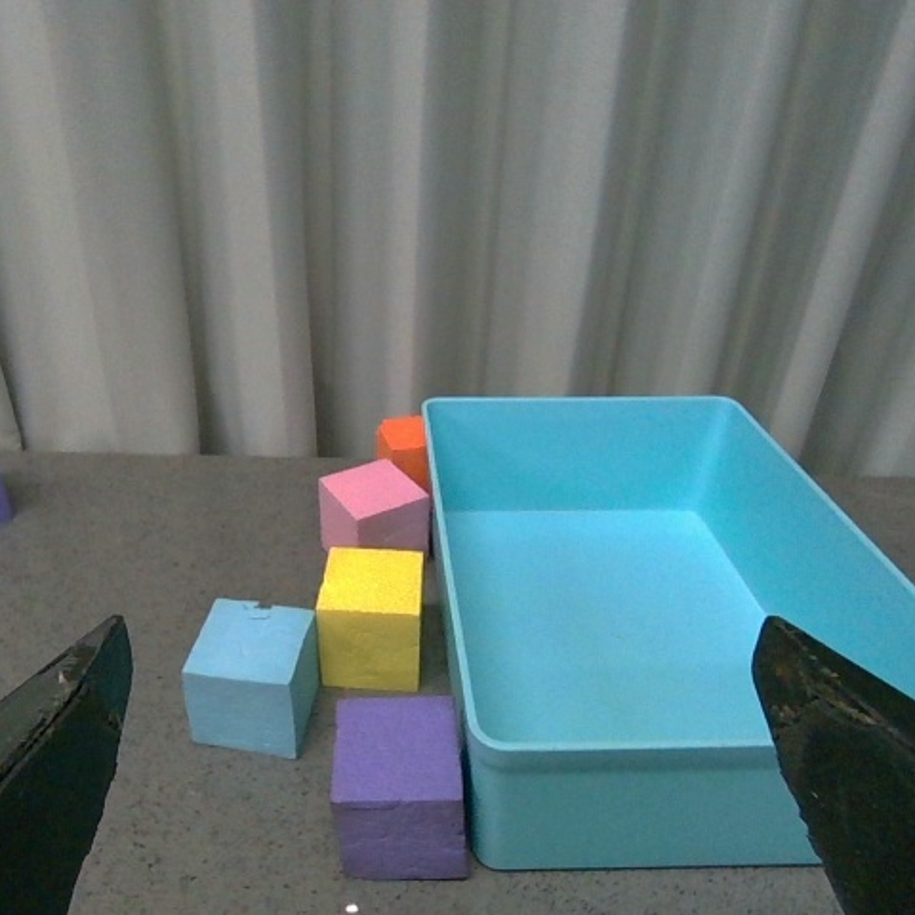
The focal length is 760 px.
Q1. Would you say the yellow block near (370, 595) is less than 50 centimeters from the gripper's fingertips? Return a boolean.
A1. true

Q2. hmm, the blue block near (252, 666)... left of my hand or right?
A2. left

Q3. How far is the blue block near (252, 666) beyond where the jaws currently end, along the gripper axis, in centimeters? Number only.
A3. 22.2

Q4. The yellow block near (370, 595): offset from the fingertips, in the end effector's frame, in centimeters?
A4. 0.6 to the left, 21.8 down and 27.1 forward

